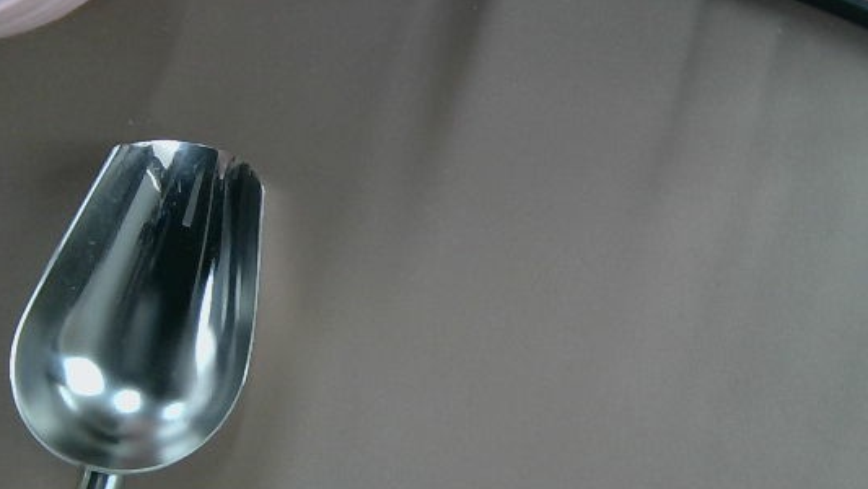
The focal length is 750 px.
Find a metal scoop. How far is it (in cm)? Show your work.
Location: (135, 339)
Opposite edges: (13, 340), (206, 441)
Size in pixels = sqrt((206 - 13)^2 + (441 - 340)^2) = 218 px
Actual size ≈ 9.0 cm
Distance = focal length * actual size / size in pixels = 750 * 9.0 / 218 = 31.0 cm
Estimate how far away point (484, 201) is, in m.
0.36
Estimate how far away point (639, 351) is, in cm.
36.1
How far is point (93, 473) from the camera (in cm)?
30.9
